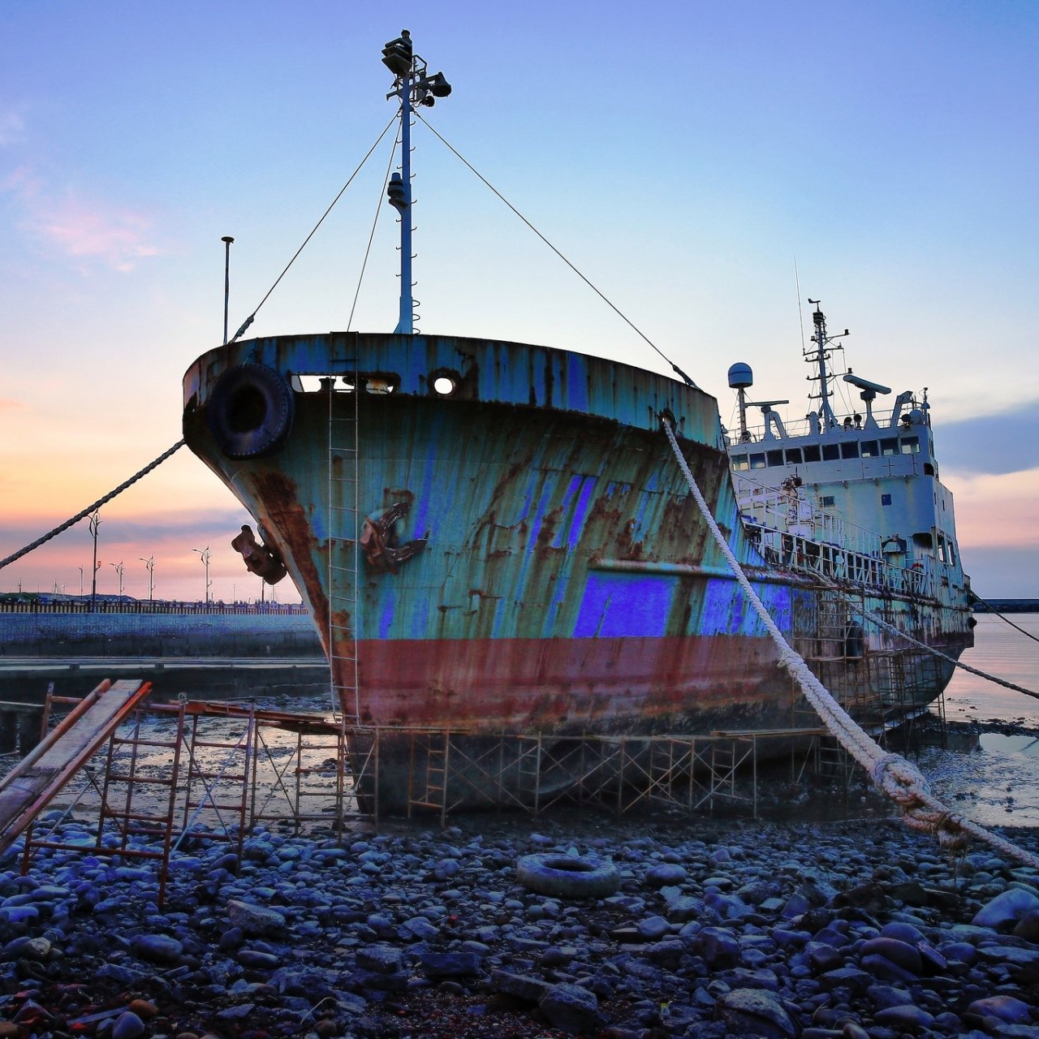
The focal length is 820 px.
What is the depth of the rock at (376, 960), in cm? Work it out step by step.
Opposite edges: (355, 954), (402, 962)
Real size: about 33.2 cm
Size in pixels = sqrt((402 - 355)^2 + (962 - 954)^2) = 48 px
Depth = focal length * real size / size in pixels = 820 * 33.2 / 48 = 567.2 cm
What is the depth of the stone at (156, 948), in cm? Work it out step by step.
Opposite edges: (130, 946), (183, 950)
Real size: about 37.6 cm
Size in pixels = sqrt((183 - 130)^2 + (950 - 946)^2) = 53 px
Depth = focal length * real size / size in pixels = 820 * 37.6 / 53 = 581.7 cm
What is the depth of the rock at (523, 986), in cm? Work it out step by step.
Opposite edges: (489, 975), (546, 994)
Real size: about 38.1 cm
Size in pixels = sqrt((546 - 489)^2 + (994 - 975)^2) = 60 px
Depth = focal length * real size / size in pixels = 820 * 38.1 / 60 = 520.7 cm
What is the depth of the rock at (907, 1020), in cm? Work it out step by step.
Opposite edges: (877, 1011), (930, 1025)
Real size: about 33.8 cm
Size in pixels = sqrt((930 - 877)^2 + (1025 - 1011)^2) = 55 px
Depth = focal length * real size / size in pixels = 820 * 33.8 / 55 = 503.9 cm
